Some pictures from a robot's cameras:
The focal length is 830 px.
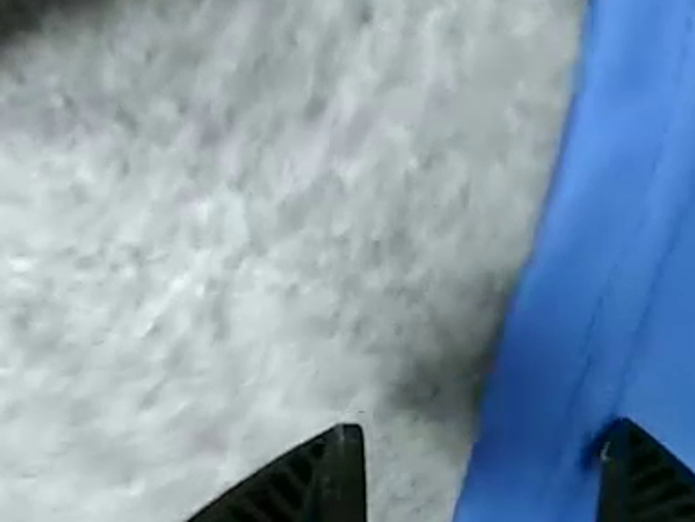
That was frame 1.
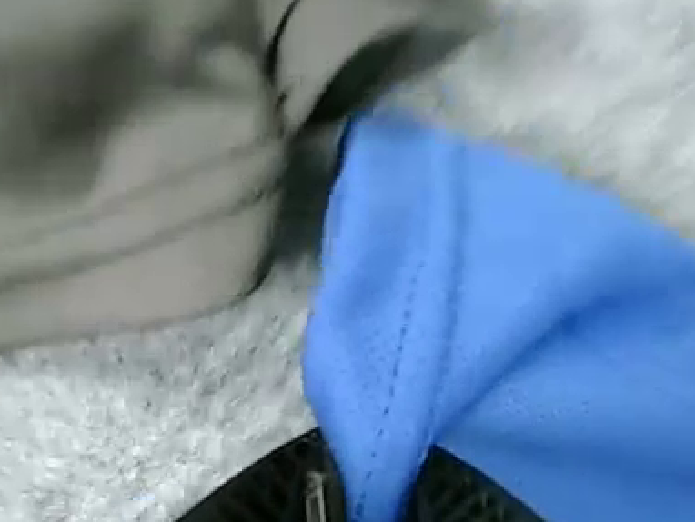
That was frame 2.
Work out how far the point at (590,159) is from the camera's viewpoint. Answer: 0.167m
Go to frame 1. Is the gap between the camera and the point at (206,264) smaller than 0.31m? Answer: yes
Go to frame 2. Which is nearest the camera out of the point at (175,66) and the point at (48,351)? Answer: the point at (175,66)
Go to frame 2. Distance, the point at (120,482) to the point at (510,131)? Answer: 0.110m
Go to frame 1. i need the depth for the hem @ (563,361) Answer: 0.123m
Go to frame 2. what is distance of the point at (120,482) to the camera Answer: 0.178m
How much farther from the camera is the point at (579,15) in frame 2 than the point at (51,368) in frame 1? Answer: 0.027m
